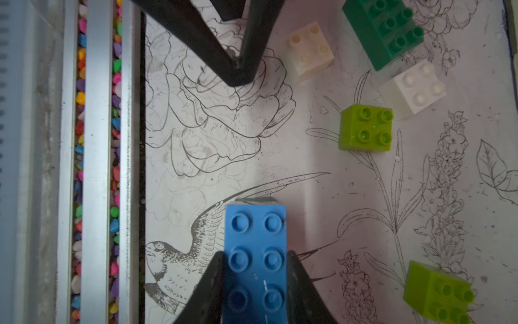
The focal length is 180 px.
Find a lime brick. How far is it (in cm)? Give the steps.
Location: (365, 122)
Edges: (364, 150), (367, 106)
Span in the image = sqrt((367 - 364)**2 + (150 - 106)**2) = 44 px
Real span ~ 3.2 cm
Depth = focal length * real span / span in the image = 180 * 3.2 / 44 = 13.1 cm
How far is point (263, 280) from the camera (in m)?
0.085
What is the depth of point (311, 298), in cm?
6.4
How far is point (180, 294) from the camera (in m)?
0.149
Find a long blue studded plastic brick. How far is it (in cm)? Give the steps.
Location: (254, 297)
Edges: (225, 262), (285, 262)
Span in the image = 285 - 225 = 60 px
Real span ~ 2.8 cm
Depth = focal length * real span / span in the image = 180 * 2.8 / 60 = 8.4 cm
